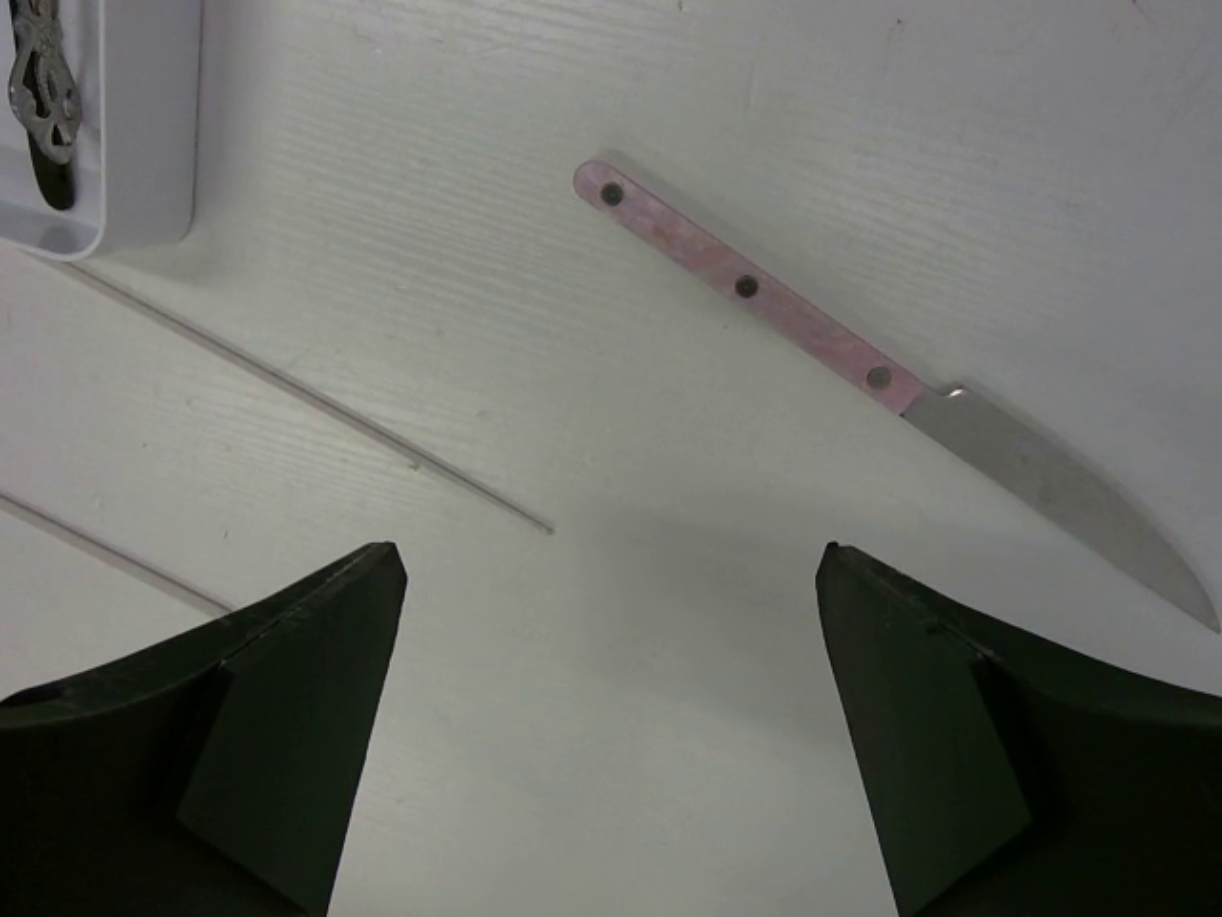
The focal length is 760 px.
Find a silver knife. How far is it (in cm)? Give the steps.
Location: (965, 421)
Endpoints: (589, 163), (1204, 586)
Apparent size = √((1204 - 589)² + (586 - 163)²) = 746 px
Physical size ≈ 22.3 cm
Depth = focal length · physical size / apparent size = 760 · 22.3 / 746 = 22.7 cm
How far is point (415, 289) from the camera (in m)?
0.236
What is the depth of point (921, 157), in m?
0.200
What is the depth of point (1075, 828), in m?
0.065
